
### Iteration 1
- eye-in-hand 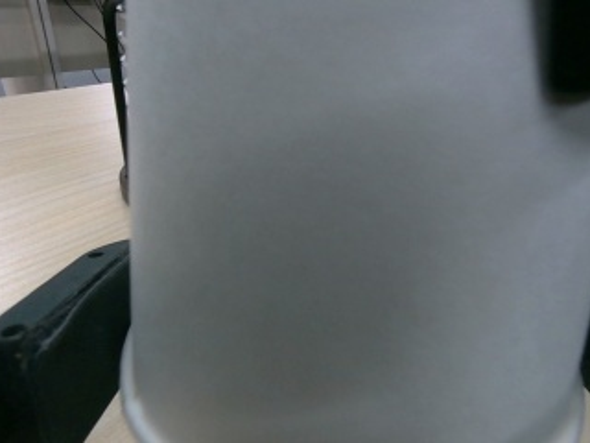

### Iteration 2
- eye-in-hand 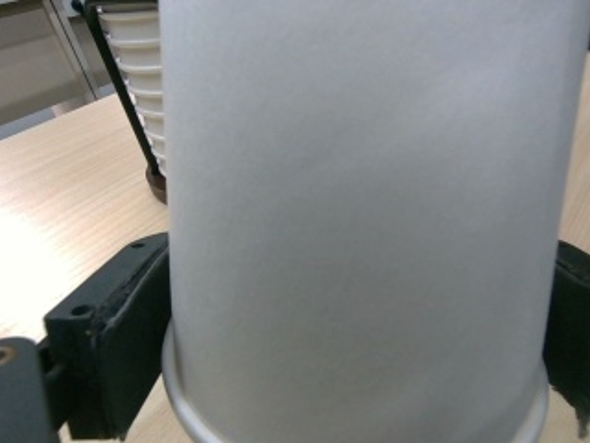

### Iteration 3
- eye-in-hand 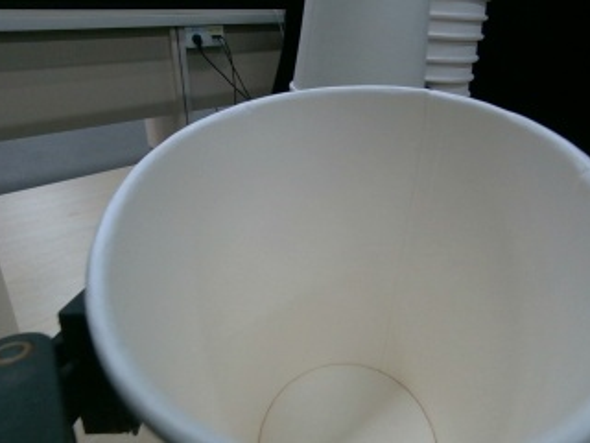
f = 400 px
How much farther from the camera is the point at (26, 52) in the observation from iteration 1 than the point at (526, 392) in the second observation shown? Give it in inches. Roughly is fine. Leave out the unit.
54

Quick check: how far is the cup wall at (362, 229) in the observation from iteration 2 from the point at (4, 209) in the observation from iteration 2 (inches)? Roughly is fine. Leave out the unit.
14

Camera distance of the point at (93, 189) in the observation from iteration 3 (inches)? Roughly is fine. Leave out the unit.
17

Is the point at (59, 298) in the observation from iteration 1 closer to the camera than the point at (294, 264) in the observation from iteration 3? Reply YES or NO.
YES

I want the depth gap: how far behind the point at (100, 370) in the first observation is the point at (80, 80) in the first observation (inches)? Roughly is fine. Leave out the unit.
61

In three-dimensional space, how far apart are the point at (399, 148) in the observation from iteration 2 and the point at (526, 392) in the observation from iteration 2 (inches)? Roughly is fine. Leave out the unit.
2

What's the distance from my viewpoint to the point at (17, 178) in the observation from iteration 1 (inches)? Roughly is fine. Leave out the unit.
12

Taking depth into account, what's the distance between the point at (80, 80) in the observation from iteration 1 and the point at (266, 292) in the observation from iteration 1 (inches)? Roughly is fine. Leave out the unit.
73

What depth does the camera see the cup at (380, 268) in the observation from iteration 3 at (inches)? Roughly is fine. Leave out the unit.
5

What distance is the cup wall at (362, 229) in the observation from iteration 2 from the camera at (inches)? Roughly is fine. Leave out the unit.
2

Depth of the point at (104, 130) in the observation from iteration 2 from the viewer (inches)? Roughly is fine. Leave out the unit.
16

